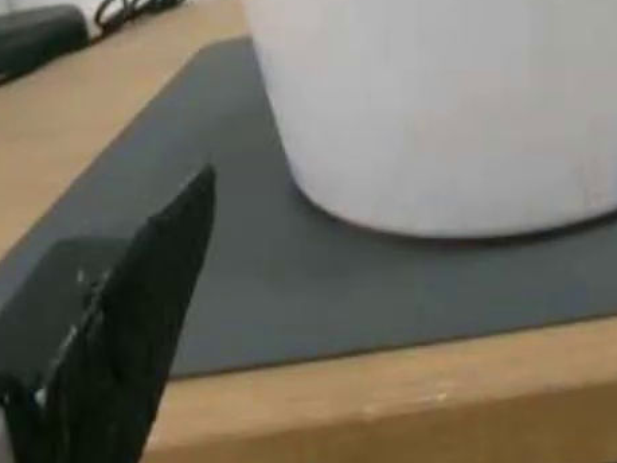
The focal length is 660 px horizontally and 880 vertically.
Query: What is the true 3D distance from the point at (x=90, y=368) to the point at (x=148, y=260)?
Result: It comes to 1.8 cm.
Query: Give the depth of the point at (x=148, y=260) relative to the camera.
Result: Estimated at 10.7 cm.
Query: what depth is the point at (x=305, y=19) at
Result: 21.6 cm, roughly.
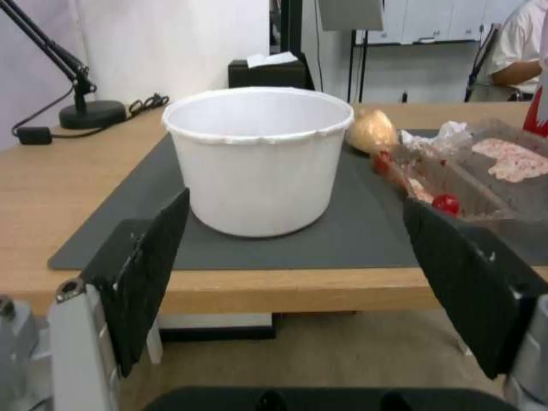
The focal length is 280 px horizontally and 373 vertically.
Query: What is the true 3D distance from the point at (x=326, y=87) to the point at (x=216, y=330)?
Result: It comes to 231.5 cm.
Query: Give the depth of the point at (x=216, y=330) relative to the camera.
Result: Estimated at 124.2 cm.
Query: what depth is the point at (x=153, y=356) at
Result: 116.2 cm, roughly.
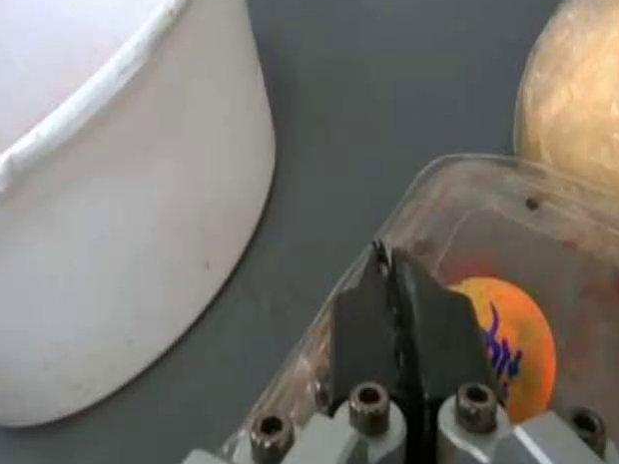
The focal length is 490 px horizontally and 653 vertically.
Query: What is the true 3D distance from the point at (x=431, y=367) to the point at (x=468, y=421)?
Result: It comes to 1.4 cm.
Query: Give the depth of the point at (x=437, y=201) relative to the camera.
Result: Estimated at 19.5 cm.
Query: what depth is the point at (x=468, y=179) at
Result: 19.2 cm, roughly.
